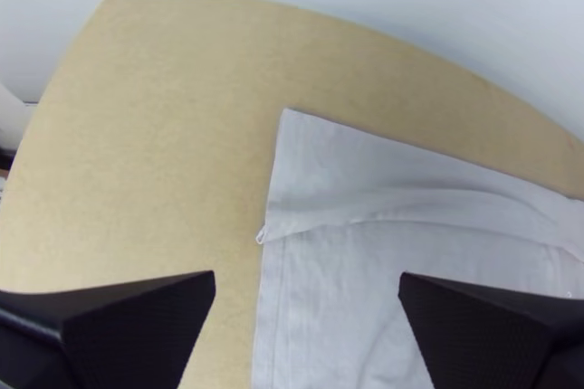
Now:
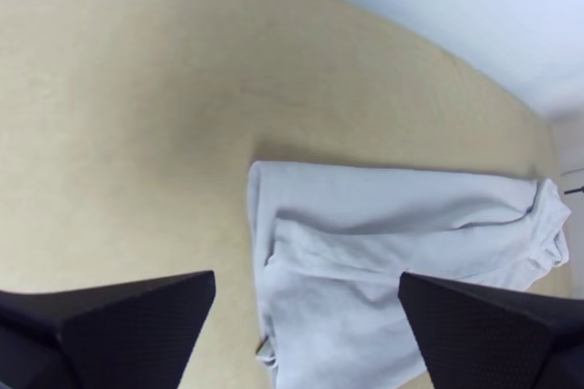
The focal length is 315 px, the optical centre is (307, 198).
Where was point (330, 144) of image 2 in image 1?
[349, 118]
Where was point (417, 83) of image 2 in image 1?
[439, 93]
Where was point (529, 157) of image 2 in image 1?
[579, 186]
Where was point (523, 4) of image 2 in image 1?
[536, 22]
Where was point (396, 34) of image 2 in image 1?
[423, 57]
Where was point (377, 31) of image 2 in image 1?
[404, 53]
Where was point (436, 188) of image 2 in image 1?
[450, 171]
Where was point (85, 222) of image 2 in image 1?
[172, 128]
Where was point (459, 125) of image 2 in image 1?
[484, 131]
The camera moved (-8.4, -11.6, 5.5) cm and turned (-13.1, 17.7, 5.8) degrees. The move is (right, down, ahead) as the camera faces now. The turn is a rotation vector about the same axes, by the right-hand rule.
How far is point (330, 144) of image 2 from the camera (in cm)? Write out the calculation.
Match in image 1: (349, 118)
Lens distortion: small
Corrected for the turn = (349, 118) rotated by (13.1, -17.7, -5.8) degrees = (237, 34)
Parallax in y = 34 − 144 = -110 px
Pixels from centre = 34 − 198 = -164 px
Depth = (focal length × move down − pixels from centre × move ahead) / parallax = (315 × (-11.6) − (-164) × 5.5) / (-110) = (-3654 − (-902)) / (-110) = -2752 / (-110) = 25.0 cm
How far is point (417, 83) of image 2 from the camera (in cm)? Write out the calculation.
Match in image 1: (439, 93)
Lens distortion: too large to triangulate
Estimated depth ≈ 32.9 cm
